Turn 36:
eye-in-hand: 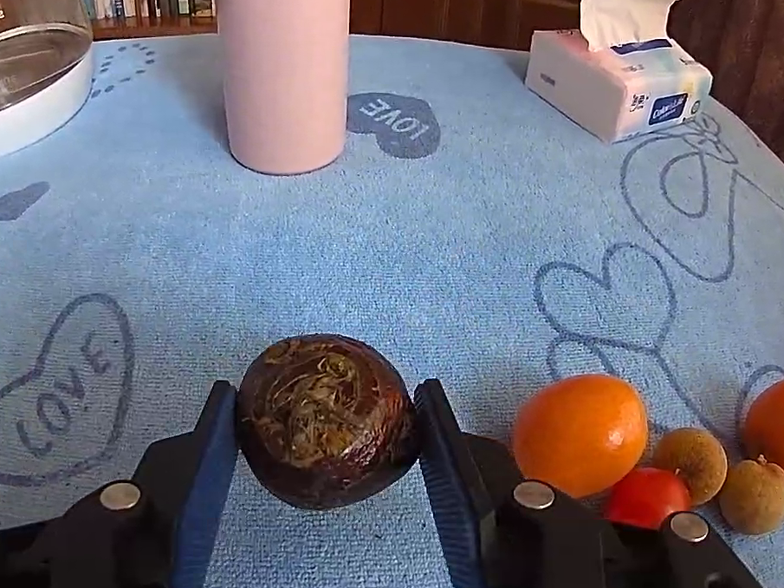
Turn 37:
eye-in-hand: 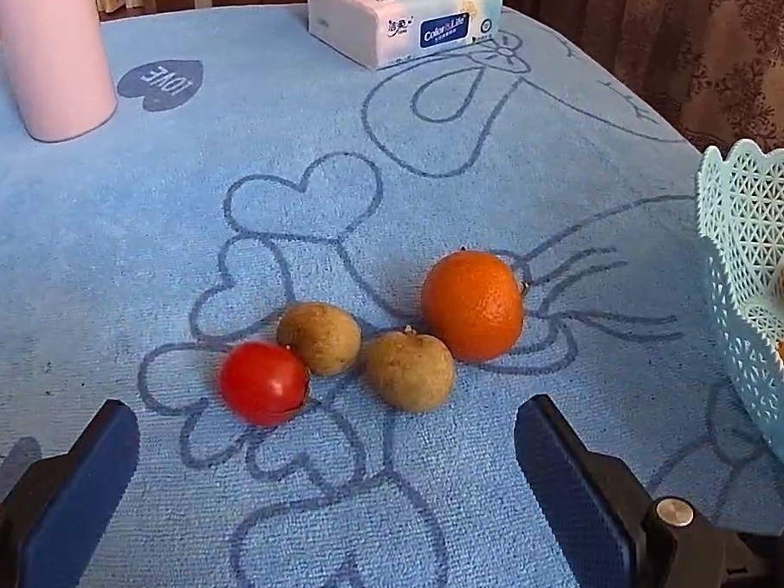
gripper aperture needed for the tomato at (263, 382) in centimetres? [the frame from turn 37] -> 2.9
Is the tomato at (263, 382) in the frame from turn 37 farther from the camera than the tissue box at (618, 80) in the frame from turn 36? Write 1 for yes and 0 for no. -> 0
